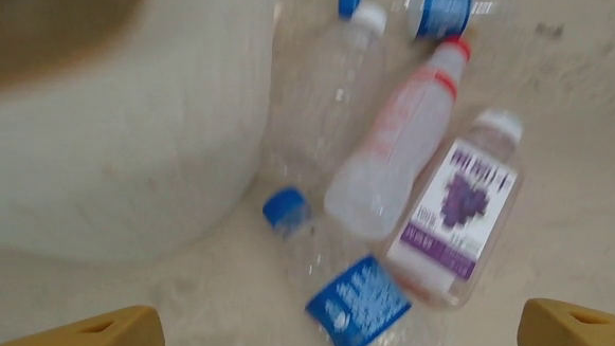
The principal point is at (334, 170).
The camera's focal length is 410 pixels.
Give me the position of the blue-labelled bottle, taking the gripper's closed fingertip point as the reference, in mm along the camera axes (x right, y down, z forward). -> (13, 48, 146)
